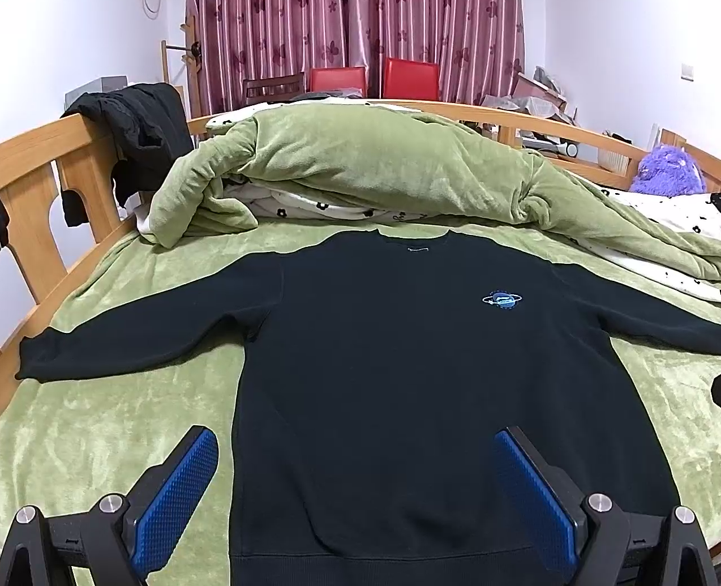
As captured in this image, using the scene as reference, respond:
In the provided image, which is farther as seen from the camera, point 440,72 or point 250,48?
point 440,72

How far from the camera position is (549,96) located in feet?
5.743

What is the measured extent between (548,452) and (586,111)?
2.276 meters

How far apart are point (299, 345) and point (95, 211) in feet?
2.182

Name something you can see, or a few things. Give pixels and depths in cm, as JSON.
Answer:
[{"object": "green bed sheet", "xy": [107, 437], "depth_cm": 31.0}, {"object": "small black sweatshirt", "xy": [419, 392], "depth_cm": 38.2}, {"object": "blue planet logo", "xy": [502, 299], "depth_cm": 53.3}]

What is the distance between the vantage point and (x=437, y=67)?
1910 mm

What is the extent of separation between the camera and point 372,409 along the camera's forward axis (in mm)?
363

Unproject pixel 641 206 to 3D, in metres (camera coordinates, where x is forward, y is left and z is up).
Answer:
(0.761, -0.826, 0.285)

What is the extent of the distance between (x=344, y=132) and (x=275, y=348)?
49.1 centimetres

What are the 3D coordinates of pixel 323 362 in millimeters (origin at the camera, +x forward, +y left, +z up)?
(421, 46, -85)

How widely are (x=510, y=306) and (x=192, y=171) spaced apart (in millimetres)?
663

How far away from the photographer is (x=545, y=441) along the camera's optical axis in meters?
0.313

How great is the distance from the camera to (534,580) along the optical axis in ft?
0.602

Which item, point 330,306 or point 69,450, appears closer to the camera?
point 69,450

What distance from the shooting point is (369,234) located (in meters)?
0.704

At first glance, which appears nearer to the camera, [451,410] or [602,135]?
[451,410]

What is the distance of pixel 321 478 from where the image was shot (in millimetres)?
285

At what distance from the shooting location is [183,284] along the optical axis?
23.43 inches
